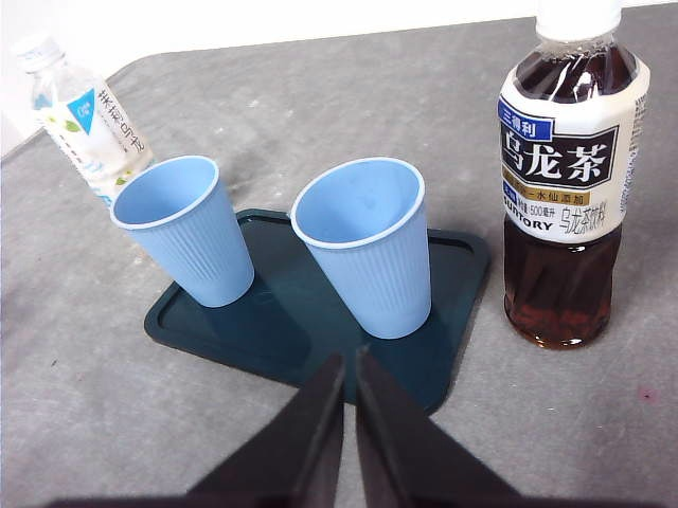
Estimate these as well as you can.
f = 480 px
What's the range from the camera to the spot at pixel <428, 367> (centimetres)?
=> 31.1 cm
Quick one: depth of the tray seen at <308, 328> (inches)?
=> 14.1 in
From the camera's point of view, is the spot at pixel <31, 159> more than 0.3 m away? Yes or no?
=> yes
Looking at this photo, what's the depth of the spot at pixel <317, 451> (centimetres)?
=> 8.0 cm
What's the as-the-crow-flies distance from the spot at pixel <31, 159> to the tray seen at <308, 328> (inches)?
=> 23.6 in
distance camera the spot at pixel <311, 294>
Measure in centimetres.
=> 38.2 cm
